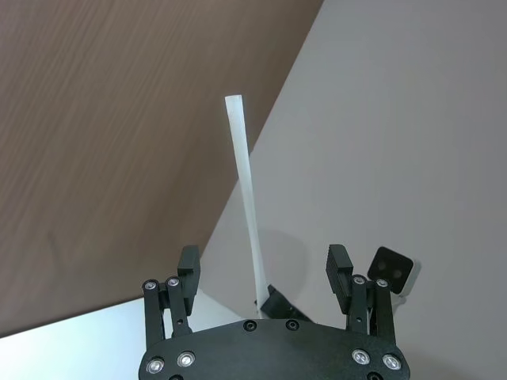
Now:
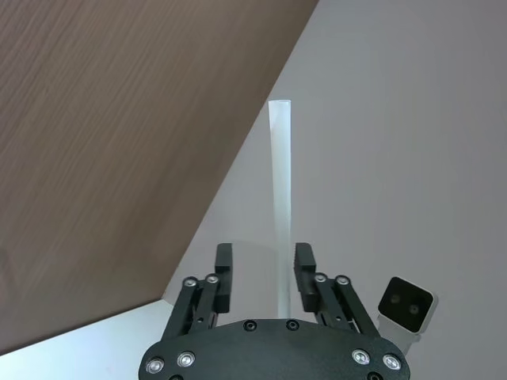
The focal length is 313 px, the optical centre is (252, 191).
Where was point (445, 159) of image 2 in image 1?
[454, 144]
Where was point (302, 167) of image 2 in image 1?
[313, 159]
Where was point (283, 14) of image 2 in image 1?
[289, 14]
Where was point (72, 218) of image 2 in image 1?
[103, 208]
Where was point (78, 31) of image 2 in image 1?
[101, 48]
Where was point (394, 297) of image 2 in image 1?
[380, 264]
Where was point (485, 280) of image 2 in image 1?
[498, 261]
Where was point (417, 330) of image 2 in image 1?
[399, 291]
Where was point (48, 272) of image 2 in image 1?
[85, 256]
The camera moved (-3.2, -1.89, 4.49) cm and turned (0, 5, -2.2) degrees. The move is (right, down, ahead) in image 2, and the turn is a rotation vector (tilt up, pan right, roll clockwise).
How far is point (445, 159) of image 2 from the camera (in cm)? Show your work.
Match in image 1: (454, 144)
Lens distortion: small
Corrected for the turn = (454, 144) rotated by (0, -5, 2.2) degrees = (419, 153)
Parallax in x = 419 − 445 = -26 px
Pixels from centre = 419 − 252 = 167 px
Depth = (focal length × move right − pixels from centre × move ahead) ÷ parallax = (313 × (-3.2) − 167 × 4.49) ÷ (-26) = (-1001.6 − 749.83) ÷ (-26) = -1751.43 ÷ (-26) = 67.4 cm
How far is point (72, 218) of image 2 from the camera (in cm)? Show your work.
Match in image 1: (103, 208)
Lens distortion: small
Corrected for the turn = (103, 208) rotated by (0, -5, 2.2) degrees = (67, 202)
Parallax in y = 202 − 218 = -16 px
Pixels from centre = 202 − 191 = 11 px
Depth = (focal length × move down − pixels from centre × move ahead) ÷ parallax = (313 × (-1.89) − 11 × 4.49) ÷ (-16) = (-591.57 − 49.39) ÷ (-16) = -640.96 ÷ (-16) = 40.1 cm
